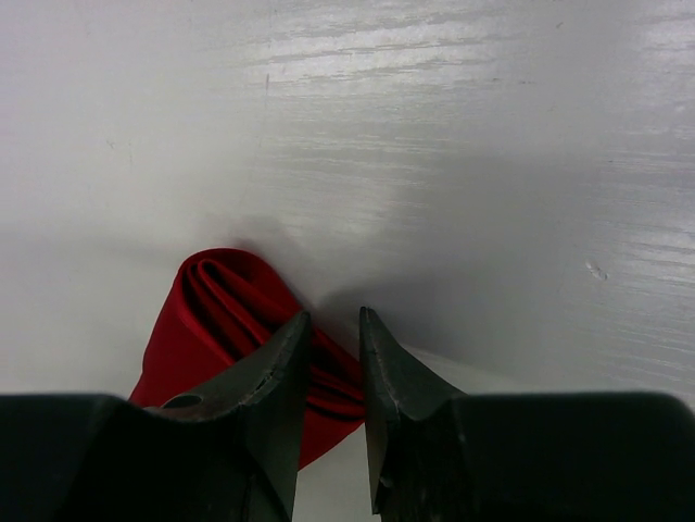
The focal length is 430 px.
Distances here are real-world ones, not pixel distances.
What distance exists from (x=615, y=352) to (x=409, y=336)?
0.060 metres

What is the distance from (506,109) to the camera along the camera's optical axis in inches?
4.09

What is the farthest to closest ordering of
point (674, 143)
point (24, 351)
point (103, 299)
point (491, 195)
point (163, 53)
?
1. point (24, 351)
2. point (103, 299)
3. point (163, 53)
4. point (491, 195)
5. point (674, 143)

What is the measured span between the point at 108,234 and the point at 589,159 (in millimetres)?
188

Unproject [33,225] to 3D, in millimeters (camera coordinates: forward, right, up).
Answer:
(214, -160, 19)

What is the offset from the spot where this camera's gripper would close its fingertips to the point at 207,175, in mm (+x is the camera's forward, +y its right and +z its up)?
(3, -45, 51)

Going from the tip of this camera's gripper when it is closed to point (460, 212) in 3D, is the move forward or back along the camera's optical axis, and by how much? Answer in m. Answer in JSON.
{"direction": "back", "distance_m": 0.029}

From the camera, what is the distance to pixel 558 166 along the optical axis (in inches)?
4.12

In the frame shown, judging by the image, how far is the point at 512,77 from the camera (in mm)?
101

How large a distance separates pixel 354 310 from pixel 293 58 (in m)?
0.082

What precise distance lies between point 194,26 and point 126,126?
0.051 meters

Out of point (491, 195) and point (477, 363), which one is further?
point (477, 363)

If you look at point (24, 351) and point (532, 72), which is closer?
point (532, 72)

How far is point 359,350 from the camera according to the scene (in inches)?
5.76

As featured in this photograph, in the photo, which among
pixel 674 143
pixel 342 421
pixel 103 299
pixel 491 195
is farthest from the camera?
pixel 103 299

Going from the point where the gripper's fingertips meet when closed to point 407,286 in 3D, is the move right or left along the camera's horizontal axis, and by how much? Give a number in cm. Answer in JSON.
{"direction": "right", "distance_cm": 2.4}

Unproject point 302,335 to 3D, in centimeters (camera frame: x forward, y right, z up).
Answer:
(12.9, -1.4, -2.1)

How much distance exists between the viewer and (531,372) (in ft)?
0.435

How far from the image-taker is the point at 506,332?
130mm

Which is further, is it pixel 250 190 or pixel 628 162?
pixel 250 190

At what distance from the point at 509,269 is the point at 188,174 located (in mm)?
114

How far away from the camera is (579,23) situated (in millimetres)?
91

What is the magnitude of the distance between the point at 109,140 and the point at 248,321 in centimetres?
8.9

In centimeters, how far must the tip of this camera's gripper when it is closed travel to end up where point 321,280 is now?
1.5

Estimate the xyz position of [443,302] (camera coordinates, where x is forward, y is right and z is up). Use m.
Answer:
(0.135, 0.029, -0.012)

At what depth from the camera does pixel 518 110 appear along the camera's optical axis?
103 millimetres

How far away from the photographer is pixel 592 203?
0.105 metres
